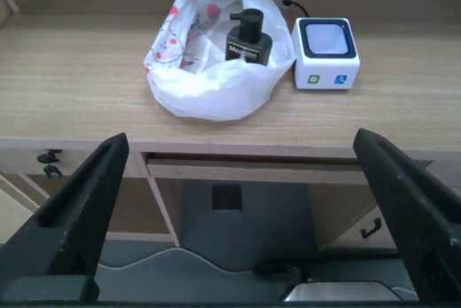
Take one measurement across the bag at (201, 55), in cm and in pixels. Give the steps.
Actual size ≈ 24.6 cm
Edge pixels: (147, 55), (294, 55)
Size in the image = 294 - 147 = 147 px
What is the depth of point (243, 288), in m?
0.998
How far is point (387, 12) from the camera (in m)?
0.646
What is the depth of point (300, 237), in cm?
109.6
